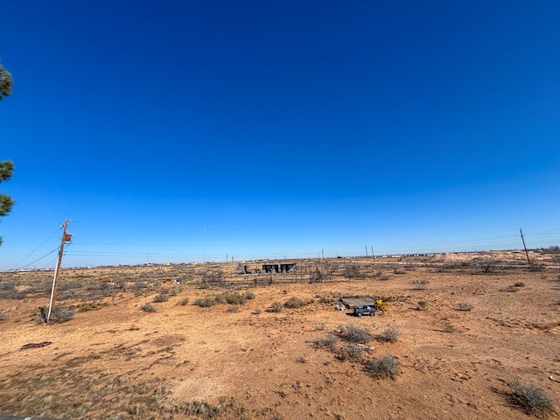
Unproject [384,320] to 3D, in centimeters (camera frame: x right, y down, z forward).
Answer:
(588, 622, 1388)

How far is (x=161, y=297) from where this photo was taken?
2266 centimetres

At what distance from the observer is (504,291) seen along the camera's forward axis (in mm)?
20297

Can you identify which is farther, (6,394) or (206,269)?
(206,269)

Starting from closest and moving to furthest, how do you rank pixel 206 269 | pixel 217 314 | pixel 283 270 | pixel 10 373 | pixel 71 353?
pixel 10 373 < pixel 71 353 < pixel 217 314 < pixel 283 270 < pixel 206 269

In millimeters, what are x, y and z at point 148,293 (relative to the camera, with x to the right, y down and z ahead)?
(-14561, 9240, 27312)

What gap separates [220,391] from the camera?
22.8 feet

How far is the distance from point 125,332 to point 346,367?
11.9 meters

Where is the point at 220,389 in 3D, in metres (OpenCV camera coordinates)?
(-1.68, 5.12, 7.04)

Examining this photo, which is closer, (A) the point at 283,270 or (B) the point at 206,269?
(A) the point at 283,270

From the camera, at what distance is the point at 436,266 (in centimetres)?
4866

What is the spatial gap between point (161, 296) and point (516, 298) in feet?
93.3

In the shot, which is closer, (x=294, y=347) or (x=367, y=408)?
(x=367, y=408)

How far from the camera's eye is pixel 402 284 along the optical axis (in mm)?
27625

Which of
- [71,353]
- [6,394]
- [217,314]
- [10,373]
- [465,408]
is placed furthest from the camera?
[217,314]

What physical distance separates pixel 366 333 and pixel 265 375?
4.84 metres

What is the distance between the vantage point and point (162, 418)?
576cm

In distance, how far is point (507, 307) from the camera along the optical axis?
15.4 meters

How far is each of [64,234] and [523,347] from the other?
24959mm

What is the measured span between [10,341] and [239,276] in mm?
33101

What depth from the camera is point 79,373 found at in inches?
328

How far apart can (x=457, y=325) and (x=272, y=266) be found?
41448 mm

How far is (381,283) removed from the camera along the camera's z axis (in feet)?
94.8
